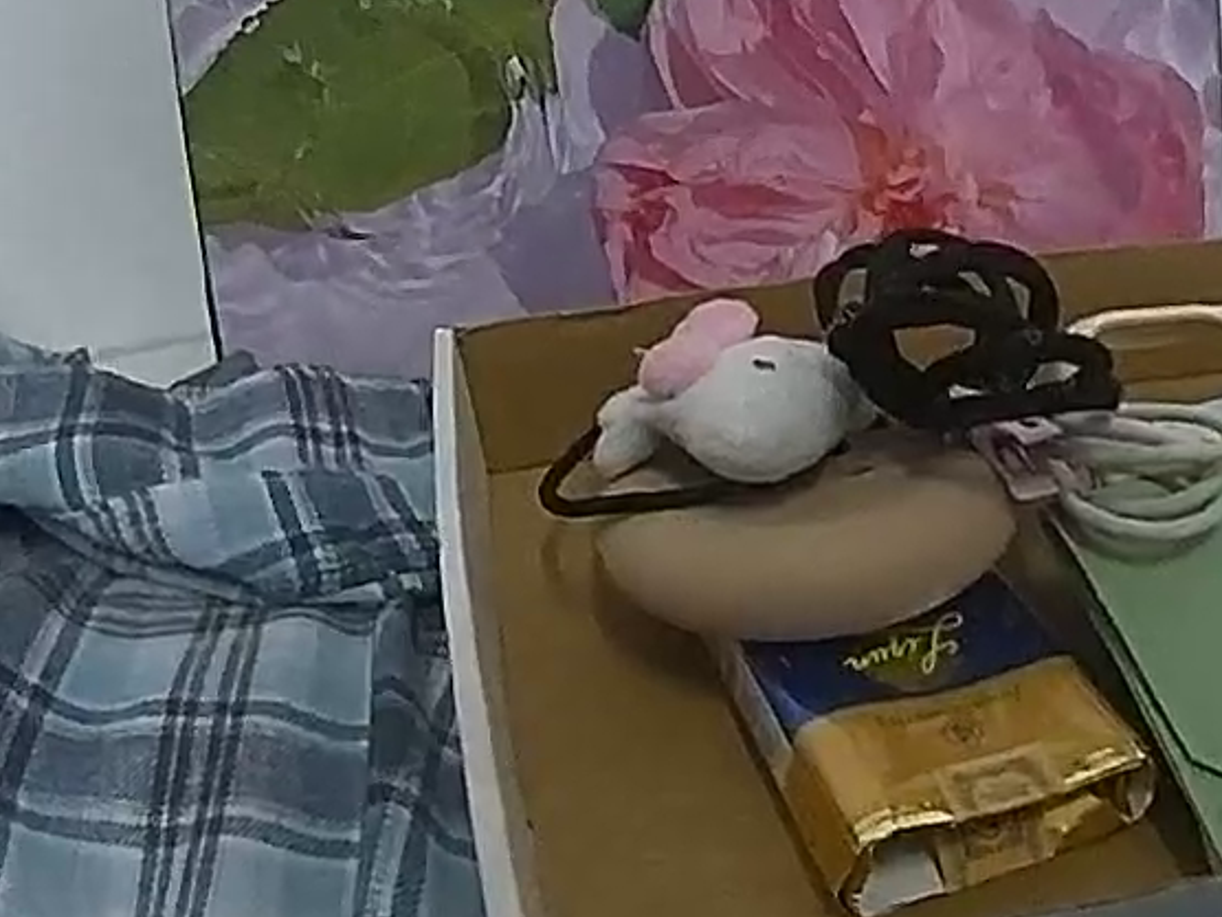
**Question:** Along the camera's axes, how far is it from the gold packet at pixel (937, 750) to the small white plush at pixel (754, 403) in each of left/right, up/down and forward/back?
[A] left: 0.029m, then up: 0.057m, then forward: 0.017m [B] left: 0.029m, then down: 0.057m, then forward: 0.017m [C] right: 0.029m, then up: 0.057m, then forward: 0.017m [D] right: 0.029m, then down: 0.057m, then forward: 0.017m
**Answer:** A

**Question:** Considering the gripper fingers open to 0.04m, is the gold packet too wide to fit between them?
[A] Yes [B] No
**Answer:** A

